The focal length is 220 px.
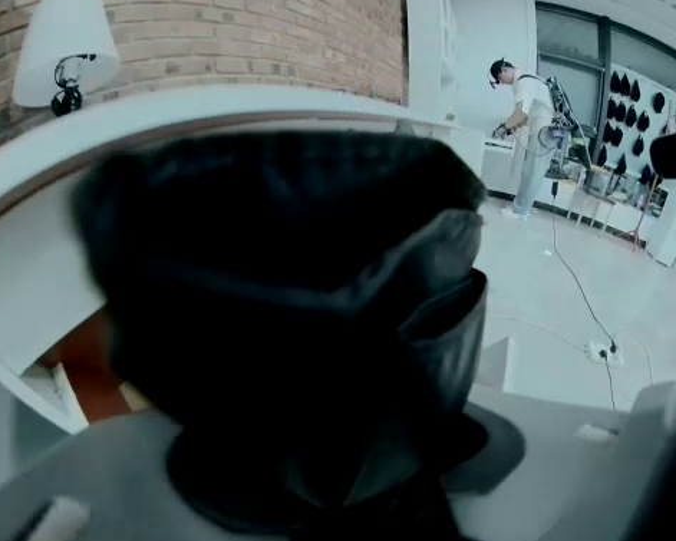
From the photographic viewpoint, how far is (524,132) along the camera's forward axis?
1719 mm

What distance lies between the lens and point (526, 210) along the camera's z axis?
197.5cm

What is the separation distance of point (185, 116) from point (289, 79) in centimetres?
91.2

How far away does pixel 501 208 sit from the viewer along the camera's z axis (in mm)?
2000

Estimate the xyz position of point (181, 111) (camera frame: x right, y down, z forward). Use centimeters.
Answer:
(-7.2, -7.2, 7.4)

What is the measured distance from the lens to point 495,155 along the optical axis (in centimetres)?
202.2

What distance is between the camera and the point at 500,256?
1.264 metres

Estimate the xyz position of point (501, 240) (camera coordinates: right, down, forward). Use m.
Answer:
(1.282, -0.243, 1.438)

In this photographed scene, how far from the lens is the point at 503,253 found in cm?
128.6

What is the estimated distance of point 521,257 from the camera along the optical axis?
48.76 inches

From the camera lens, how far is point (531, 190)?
190.2cm

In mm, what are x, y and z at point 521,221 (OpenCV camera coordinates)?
(1840, -503, 1740)

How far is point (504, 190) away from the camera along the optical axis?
216.8 cm
